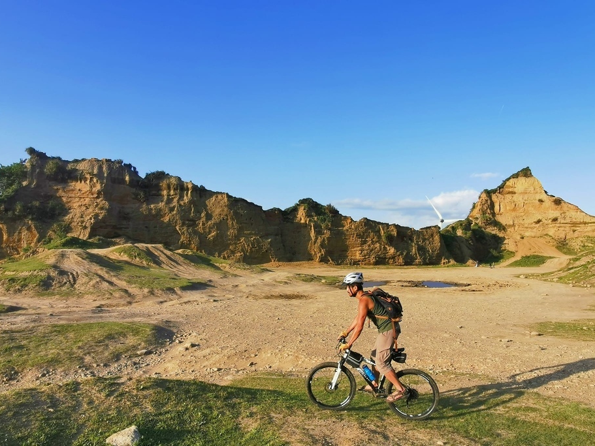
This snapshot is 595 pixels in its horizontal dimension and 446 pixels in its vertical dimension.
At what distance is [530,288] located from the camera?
93.3 feet

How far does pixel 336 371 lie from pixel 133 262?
2575 cm

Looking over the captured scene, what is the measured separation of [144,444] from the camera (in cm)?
444

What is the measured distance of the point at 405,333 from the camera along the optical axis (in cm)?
1281

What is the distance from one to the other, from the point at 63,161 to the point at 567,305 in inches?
1851

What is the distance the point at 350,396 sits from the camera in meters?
6.18

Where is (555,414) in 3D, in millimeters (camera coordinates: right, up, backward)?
(3655, -2715, -6001)

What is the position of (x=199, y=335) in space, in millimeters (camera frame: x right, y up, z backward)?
(-2891, -3335, -12252)

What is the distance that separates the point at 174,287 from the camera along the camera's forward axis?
74.8 feet

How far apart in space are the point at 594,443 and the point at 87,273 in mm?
23094

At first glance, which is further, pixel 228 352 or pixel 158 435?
pixel 228 352

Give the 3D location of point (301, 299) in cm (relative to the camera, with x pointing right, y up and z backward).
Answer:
(21, -416, -2271)

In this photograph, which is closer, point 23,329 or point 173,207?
point 23,329

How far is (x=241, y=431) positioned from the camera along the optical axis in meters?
5.01

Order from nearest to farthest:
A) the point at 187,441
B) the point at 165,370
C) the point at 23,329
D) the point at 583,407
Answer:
the point at 187,441 → the point at 583,407 → the point at 165,370 → the point at 23,329

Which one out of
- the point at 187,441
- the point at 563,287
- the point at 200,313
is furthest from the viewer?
the point at 563,287

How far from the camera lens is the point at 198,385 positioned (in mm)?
6549

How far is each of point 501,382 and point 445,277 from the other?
35654 millimetres

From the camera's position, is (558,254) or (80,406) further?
(558,254)

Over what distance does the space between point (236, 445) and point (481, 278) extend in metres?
39.5

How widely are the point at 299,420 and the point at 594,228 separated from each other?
250 ft

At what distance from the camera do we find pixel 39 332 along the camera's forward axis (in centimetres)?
1092

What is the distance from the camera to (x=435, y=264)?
60.1 m
